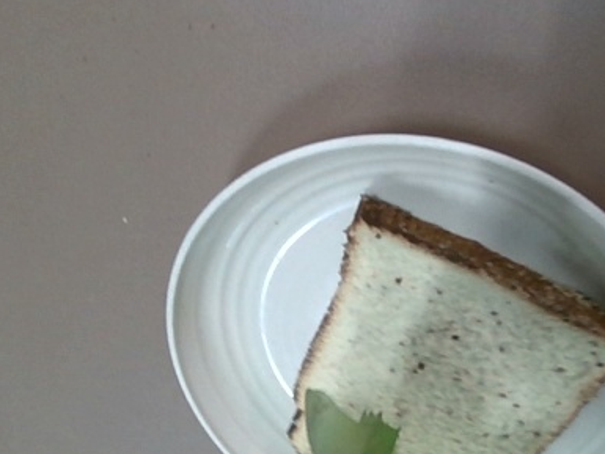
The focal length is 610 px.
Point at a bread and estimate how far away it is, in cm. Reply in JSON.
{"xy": [447, 338], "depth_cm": 22.9}
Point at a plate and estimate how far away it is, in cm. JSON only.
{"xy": [258, 258], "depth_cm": 23.7}
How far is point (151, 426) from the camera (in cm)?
32.8
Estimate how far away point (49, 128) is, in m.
0.247
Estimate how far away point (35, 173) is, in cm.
26.1
